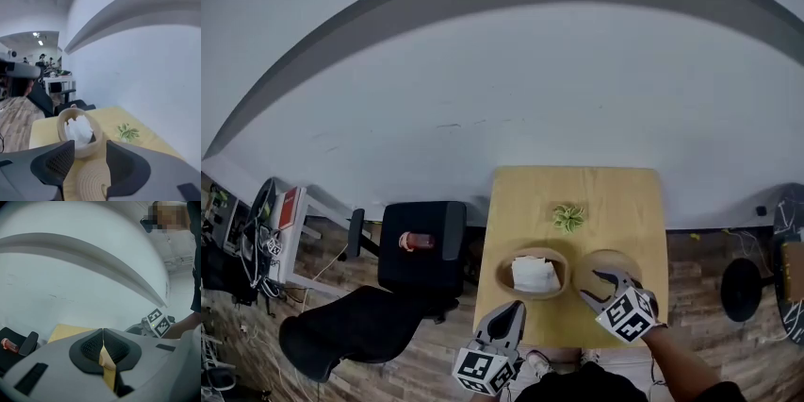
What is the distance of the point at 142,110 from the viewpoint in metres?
0.455

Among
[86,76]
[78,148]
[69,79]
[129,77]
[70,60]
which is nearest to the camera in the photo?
[78,148]

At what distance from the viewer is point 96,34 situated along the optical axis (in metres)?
0.740

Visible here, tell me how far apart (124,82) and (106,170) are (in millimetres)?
538

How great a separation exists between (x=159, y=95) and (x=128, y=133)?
0.278m

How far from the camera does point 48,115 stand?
0.569 m

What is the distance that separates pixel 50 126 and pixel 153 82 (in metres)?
0.593

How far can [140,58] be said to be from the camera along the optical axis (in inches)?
16.31

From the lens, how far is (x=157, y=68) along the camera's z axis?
0.346 m

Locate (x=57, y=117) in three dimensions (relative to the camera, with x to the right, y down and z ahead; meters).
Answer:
(-0.240, 0.097, 0.371)

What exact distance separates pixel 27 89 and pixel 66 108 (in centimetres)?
89.1

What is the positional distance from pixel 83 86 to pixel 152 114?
1087 mm

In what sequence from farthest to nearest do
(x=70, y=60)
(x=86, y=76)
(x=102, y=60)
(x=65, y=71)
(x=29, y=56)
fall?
1. (x=29, y=56)
2. (x=70, y=60)
3. (x=65, y=71)
4. (x=86, y=76)
5. (x=102, y=60)

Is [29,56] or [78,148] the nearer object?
[78,148]

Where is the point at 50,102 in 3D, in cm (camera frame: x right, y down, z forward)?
(-56.9, 2.1, 74.6)

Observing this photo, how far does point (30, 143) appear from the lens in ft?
0.664

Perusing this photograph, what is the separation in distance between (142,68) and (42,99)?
83.5cm

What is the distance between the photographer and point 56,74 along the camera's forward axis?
4.395 ft

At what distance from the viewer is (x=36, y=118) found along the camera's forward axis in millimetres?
1181

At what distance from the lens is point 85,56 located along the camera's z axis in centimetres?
104.6

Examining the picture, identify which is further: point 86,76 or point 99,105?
point 86,76

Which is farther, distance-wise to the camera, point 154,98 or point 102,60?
point 102,60

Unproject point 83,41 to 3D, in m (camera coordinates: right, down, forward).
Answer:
(-0.247, -0.957, 1.034)
